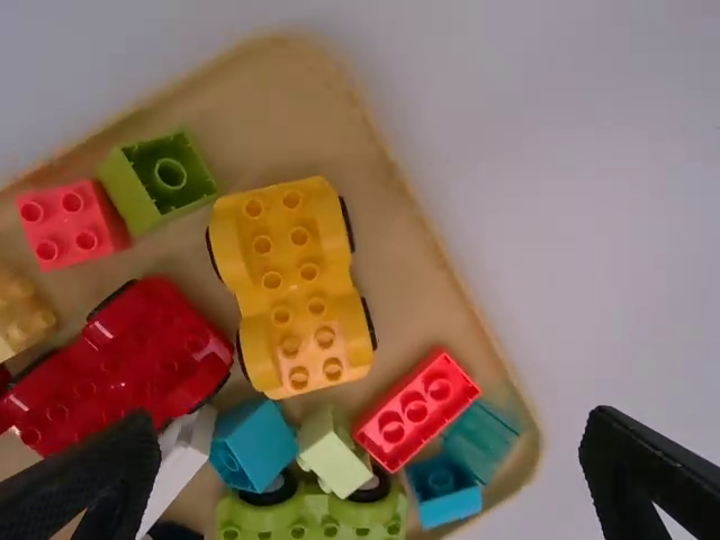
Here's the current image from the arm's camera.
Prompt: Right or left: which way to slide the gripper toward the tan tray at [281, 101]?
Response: left

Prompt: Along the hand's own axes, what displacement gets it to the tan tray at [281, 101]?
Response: 4.1 centimetres to the left, then 5.5 centimetres up, then 14.7 centimetres forward

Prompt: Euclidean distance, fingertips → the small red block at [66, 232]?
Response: 16.7 centimetres

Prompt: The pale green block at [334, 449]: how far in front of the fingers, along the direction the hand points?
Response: 7.8 centimetres

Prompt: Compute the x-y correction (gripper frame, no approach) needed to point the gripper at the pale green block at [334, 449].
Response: 1.7 centimetres to the left, then 9.1 centimetres down

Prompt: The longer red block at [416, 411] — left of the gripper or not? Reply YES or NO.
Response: NO

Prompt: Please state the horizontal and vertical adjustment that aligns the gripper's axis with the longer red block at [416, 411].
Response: 2.4 centimetres to the right, then 9.2 centimetres down

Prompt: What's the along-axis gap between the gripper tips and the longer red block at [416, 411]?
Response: 10.4 centimetres

